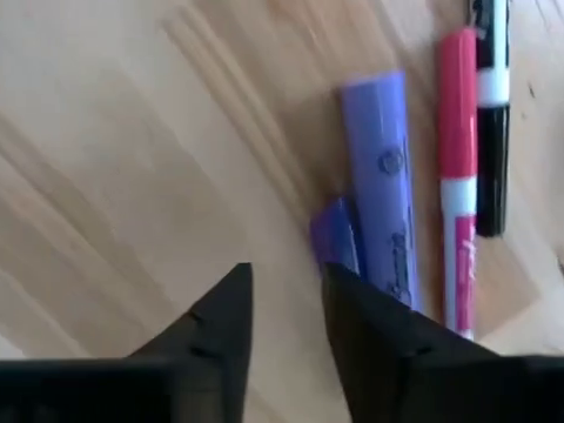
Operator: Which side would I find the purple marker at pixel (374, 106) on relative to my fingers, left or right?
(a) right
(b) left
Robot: (a) right
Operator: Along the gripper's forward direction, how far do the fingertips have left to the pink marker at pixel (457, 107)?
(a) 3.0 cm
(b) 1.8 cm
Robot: (a) 3.0 cm
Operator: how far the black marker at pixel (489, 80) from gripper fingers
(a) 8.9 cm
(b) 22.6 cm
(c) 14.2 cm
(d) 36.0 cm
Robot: (a) 8.9 cm
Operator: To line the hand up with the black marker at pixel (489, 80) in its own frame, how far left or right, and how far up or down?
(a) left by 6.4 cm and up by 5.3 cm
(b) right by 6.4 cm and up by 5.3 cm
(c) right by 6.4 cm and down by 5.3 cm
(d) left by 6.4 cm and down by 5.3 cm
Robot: (b) right by 6.4 cm and up by 5.3 cm
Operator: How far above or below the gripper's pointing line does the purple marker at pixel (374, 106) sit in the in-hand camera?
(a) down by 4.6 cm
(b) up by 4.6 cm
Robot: (b) up by 4.6 cm
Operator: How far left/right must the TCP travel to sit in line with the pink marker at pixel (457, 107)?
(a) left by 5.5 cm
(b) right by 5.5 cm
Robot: (b) right by 5.5 cm
